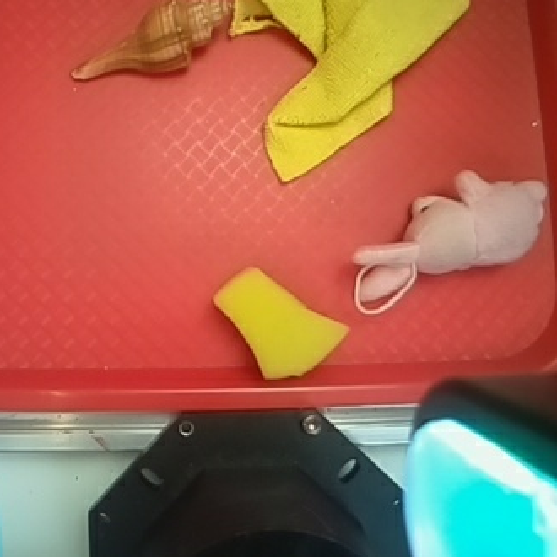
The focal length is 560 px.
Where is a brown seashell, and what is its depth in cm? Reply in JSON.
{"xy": [156, 37], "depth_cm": 26.7}
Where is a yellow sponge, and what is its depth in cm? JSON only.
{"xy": [279, 326], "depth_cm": 26.1}
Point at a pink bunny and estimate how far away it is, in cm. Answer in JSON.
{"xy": [461, 235], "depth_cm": 26.6}
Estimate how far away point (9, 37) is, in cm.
28.1
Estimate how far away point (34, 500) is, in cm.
27.3
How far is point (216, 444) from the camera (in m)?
0.25
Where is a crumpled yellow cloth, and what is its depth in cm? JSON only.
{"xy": [353, 37], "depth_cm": 27.5}
